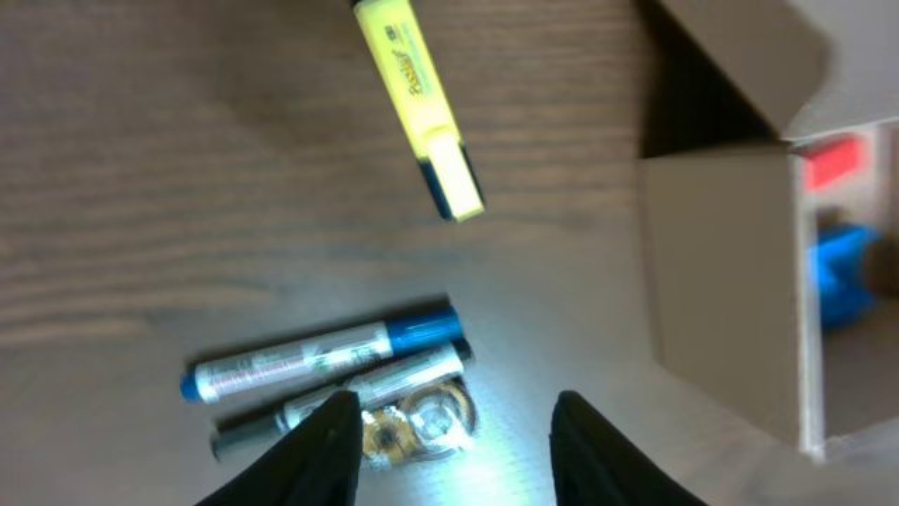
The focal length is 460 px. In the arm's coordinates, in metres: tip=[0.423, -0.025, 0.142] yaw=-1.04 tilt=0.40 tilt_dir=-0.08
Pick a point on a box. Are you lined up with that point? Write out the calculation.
Box: pixel (778, 69)
Going straight down, the gripper lands at: (382, 278)
Gap right in the image ≈ 0.136 m
Gap up in the image ≈ 0.093 m
Image right, in the arm's axes = (cos(yaw), sin(yaw)) = (cos(-1.04), sin(-1.04)) = (0.506, -0.862)
Image up, in the arm's axes = (-sin(yaw), cos(yaw)) = (0.862, 0.506)
Move = gap right × image right + gap up × image up = 0.136 × (0.506, -0.862) + 0.093 × (0.862, 0.506) = (0.149, -0.070) m
Target = tip + move = (0.423, -0.025) + (0.149, -0.070) = (0.572, -0.095) m
Distance to move = √(0.149² + (-0.070)²) = 0.165 m
Lined up (within 0.02 m)? 0.165 ≥ 0.02, so no
